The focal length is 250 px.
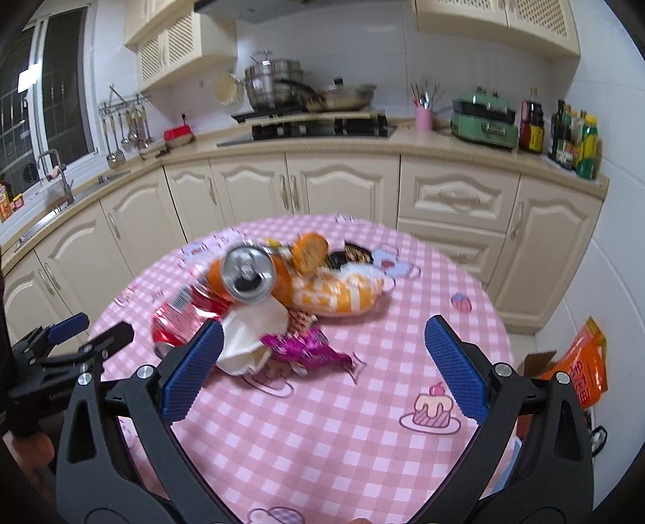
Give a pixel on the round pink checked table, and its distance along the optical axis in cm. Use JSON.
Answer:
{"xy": [343, 435], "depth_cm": 16.0}

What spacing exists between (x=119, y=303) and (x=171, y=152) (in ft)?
4.648

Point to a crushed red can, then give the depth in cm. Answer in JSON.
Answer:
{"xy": [184, 312], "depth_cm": 24.2}

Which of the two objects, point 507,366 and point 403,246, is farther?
point 403,246

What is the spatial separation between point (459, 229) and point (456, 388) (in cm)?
81.2

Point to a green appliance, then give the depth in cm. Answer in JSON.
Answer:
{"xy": [484, 119], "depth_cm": 62.8}

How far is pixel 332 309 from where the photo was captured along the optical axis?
0.814 ft

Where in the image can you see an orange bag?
(581,367)

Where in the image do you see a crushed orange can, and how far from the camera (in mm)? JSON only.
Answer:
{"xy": [246, 274], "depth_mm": 212}

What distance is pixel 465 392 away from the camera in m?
0.068

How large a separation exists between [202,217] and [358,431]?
1.288 m

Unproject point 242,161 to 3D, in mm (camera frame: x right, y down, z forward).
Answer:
(-337, -359, 942)

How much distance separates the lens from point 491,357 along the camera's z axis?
0.197m

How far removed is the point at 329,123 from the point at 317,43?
1.763 feet

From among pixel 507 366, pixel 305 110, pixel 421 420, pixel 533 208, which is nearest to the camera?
pixel 507 366

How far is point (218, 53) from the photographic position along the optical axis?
3.389ft

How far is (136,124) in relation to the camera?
50.51 inches

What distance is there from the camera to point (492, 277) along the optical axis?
80.1cm

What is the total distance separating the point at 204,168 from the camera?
1.033 m

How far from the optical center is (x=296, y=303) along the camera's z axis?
25.3cm

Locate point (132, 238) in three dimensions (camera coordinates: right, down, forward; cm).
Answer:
(-100.6, -5.5, 102.3)

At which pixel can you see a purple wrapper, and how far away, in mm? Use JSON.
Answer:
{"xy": [306, 349], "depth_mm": 202}

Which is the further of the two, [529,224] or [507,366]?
[529,224]
